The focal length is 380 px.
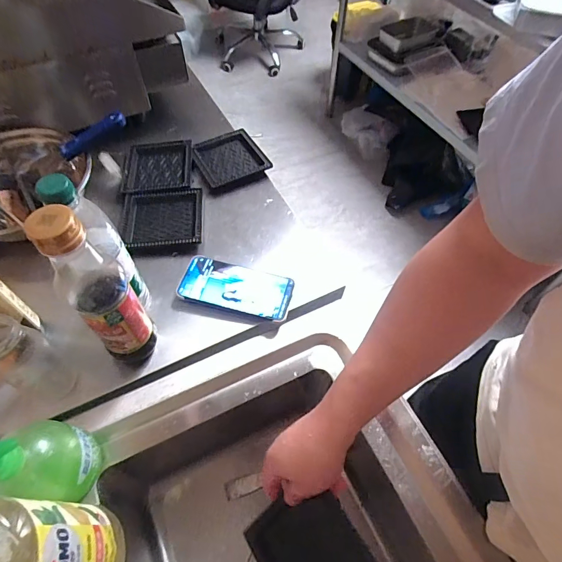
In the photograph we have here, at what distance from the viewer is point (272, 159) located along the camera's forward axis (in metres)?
2.211

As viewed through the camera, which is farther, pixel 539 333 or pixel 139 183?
pixel 139 183

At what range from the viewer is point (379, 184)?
212.0 centimetres

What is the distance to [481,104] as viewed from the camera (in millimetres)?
1713

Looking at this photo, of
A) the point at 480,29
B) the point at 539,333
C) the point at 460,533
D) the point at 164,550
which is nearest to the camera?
the point at 539,333

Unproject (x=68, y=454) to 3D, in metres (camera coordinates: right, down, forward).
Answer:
(-0.232, 0.189, 0.416)

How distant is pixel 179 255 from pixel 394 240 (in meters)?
1.410

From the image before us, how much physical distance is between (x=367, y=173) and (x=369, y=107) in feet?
1.303

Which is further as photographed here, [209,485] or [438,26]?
[438,26]

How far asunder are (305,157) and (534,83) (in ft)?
6.635

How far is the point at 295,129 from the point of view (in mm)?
2405

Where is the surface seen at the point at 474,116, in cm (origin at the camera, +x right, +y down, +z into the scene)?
(83.7, -71.3, 165.4)

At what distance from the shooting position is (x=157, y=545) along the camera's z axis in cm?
59.3

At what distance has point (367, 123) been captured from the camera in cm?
214.5

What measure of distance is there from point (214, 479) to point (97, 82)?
0.777 metres

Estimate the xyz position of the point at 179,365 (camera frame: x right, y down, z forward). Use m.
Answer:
(-0.144, 0.119, 0.539)

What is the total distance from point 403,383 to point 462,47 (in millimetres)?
2193

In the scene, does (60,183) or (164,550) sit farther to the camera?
(164,550)

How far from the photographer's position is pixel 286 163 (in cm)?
218.2

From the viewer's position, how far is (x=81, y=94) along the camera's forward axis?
807mm

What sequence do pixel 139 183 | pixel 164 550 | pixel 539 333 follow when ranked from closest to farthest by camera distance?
pixel 539 333
pixel 164 550
pixel 139 183

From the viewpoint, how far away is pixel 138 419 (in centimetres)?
50.5

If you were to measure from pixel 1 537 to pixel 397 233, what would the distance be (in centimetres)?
182.1
